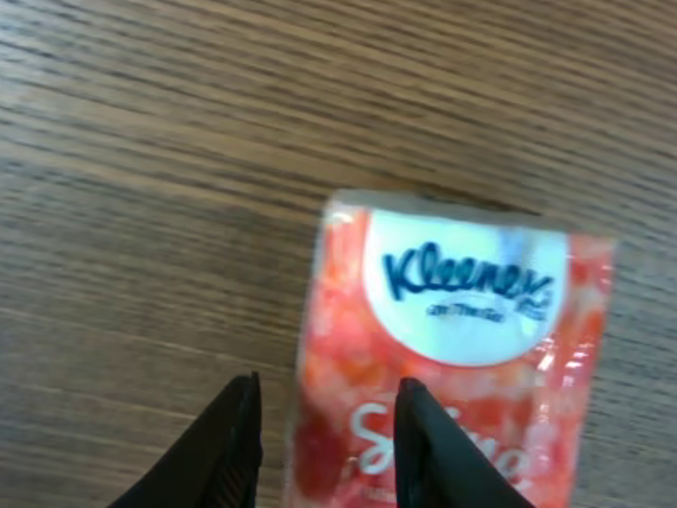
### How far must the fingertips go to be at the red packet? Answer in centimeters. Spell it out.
three centimetres

